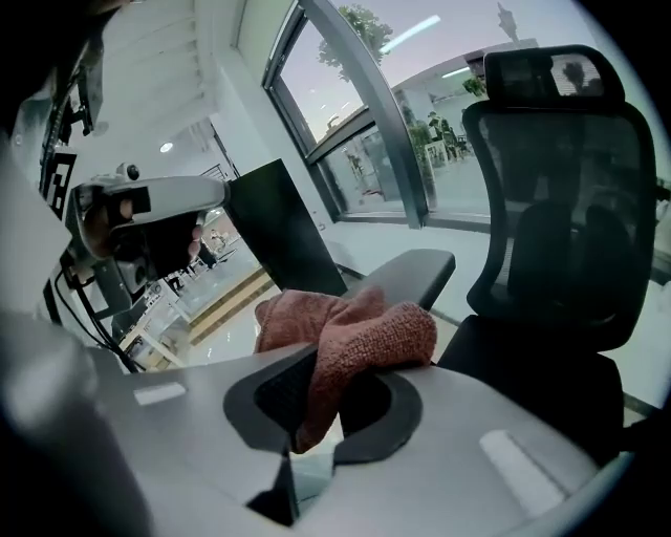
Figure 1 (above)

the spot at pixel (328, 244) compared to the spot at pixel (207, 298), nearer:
spot at pixel (328, 244)
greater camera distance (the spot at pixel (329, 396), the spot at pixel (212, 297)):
spot at pixel (212, 297)
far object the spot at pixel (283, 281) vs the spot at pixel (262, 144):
spot at pixel (262, 144)
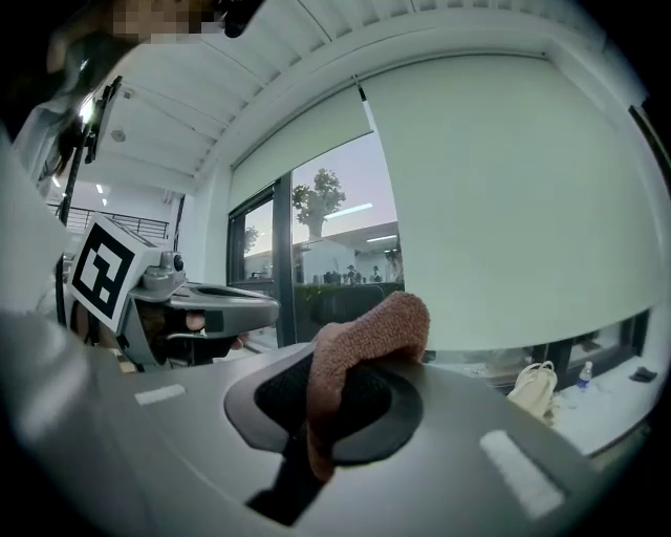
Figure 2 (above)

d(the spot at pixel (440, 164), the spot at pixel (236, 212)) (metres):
1.893
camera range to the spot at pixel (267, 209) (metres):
1.335
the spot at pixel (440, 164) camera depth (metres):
0.576
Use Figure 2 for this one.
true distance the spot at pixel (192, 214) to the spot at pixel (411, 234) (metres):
2.887
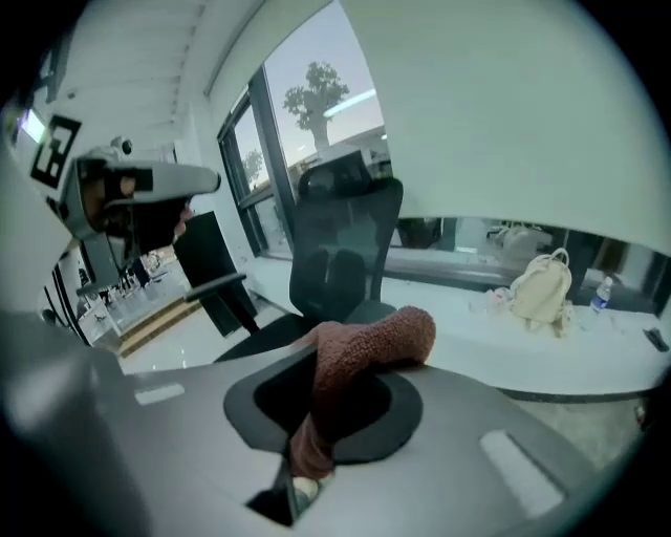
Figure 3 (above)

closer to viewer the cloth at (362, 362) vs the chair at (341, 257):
cloth
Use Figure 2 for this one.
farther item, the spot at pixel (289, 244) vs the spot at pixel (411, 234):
spot at pixel (289, 244)
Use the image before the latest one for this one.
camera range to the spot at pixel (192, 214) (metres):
1.881
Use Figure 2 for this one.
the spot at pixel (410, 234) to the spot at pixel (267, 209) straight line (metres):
1.226
